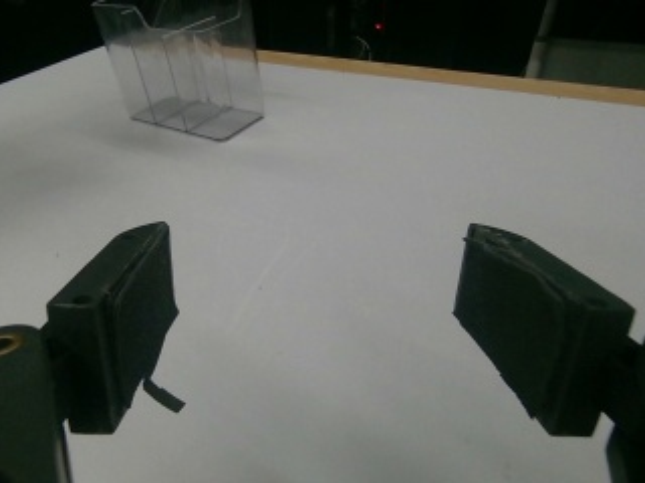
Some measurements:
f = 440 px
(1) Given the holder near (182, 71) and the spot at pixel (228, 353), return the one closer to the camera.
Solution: The spot at pixel (228, 353).
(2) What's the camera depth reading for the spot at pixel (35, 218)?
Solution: Roughly 10.9 inches.
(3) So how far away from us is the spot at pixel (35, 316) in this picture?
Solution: Roughly 8.3 inches.
